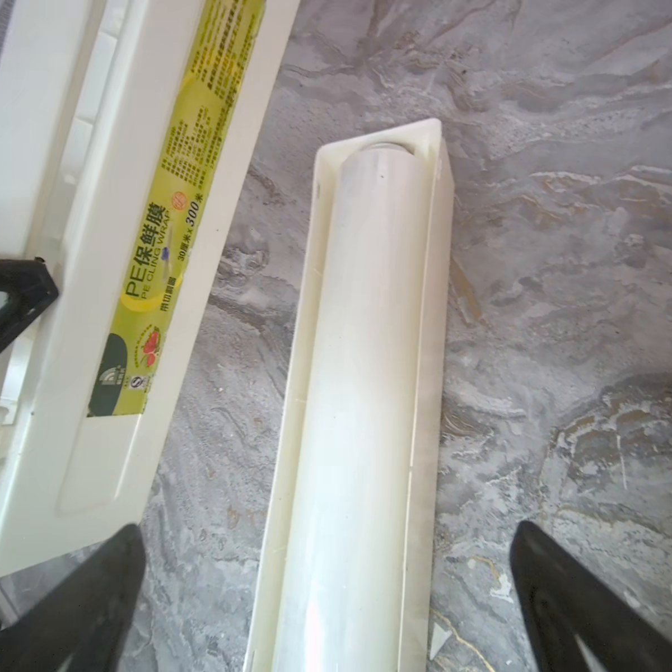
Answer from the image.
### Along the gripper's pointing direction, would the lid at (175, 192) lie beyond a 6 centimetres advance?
yes

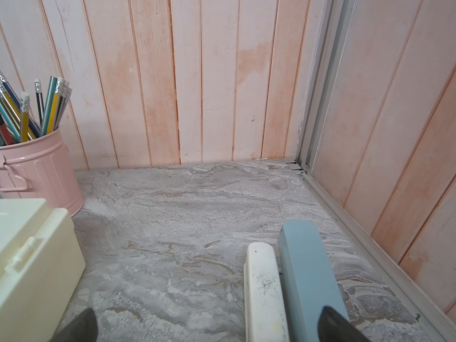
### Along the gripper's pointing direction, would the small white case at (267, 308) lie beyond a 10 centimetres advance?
no

